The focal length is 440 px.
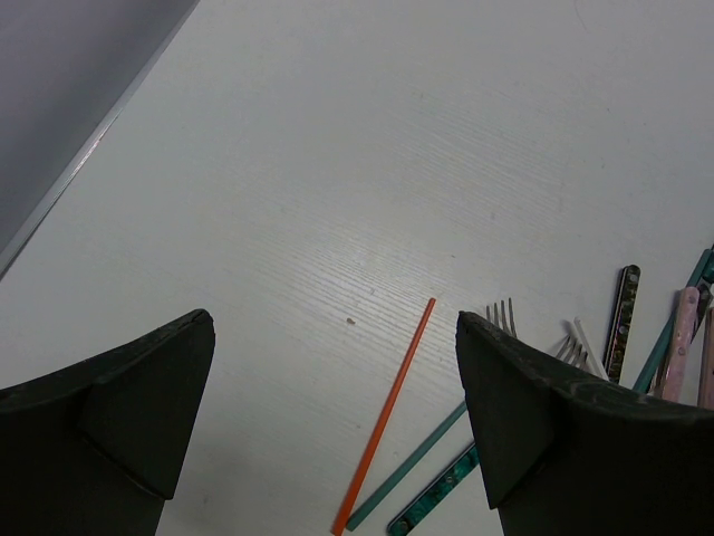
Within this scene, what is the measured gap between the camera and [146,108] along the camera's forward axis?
36.9 centimetres

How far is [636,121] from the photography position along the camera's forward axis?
1.334 feet

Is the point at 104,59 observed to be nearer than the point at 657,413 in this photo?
No

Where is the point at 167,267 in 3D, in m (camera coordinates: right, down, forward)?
(-0.141, -0.004, 0.342)

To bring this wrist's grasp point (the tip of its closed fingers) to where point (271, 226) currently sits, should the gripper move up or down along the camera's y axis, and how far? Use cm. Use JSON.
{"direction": "up", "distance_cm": 5.4}

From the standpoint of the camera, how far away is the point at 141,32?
0.386 m

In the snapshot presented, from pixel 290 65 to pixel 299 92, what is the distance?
28 millimetres

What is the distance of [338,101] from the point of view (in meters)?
0.385

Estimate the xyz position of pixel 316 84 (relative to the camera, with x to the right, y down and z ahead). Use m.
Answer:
(-0.029, -0.166, 0.387)

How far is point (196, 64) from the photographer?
15.04 inches

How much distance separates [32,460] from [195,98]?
36.6 cm

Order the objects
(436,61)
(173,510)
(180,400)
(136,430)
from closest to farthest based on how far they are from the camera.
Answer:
1. (136,430)
2. (180,400)
3. (173,510)
4. (436,61)

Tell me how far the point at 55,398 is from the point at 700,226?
19.17 inches

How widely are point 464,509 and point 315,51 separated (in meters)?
0.399

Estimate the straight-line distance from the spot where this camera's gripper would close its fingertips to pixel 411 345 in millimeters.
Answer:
205

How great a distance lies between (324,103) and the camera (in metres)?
0.384

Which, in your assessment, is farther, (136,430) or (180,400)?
(180,400)

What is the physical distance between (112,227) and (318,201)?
165 millimetres

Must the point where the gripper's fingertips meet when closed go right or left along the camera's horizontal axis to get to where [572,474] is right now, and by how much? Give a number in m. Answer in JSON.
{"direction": "right", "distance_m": 0.042}

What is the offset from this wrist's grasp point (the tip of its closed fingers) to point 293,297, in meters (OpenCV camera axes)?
(-0.037, 0.003, 0.195)

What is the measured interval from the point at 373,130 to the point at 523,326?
209 mm

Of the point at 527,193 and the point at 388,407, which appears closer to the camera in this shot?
the point at 388,407

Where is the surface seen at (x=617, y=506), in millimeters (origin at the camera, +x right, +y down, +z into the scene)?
(39, 34, 63)

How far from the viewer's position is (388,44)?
40.2cm

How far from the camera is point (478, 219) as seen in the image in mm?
372

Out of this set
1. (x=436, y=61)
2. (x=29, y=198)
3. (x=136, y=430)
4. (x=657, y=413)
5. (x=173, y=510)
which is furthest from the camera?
(x=436, y=61)

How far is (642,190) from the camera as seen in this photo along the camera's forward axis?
392 millimetres
